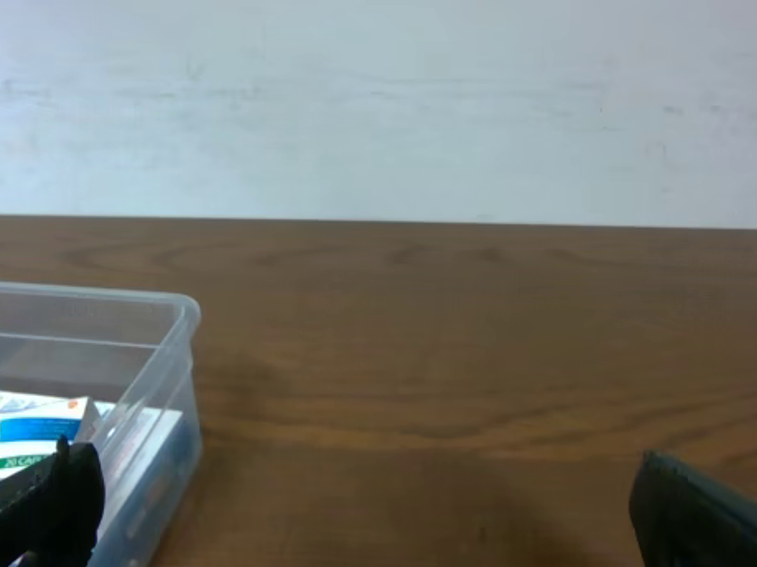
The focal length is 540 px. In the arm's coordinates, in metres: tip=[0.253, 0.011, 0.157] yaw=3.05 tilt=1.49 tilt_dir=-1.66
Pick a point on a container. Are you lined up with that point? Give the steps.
Container: pixel (50, 340)
Going straight down, the gripper lands: below the picture
Error right in the picture ≈ -0.190 m
Error up in the picture ≈ 0.190 m
Picture right, in the arm's axes = (cos(yaw), sin(yaw)) = (cos(3.05), sin(3.05)) = (-0.996, 0.091)
Picture up, in the arm's axes = (-sin(yaw), cos(yaw)) = (-0.091, -0.996)
Move = error right × picture right + error up × picture up = -0.190 × (-0.996, 0.091) + 0.190 × (-0.091, -0.996) = (0.172, -0.207) m
Target = tip + move = (0.253, 0.011) + (0.172, -0.207) = (0.425, -0.196) m
Length of the move = √(0.172² + (-0.207)²) = 0.269 m
Lined up (within 0.02 m)? 0.269 ≥ 0.02, so no
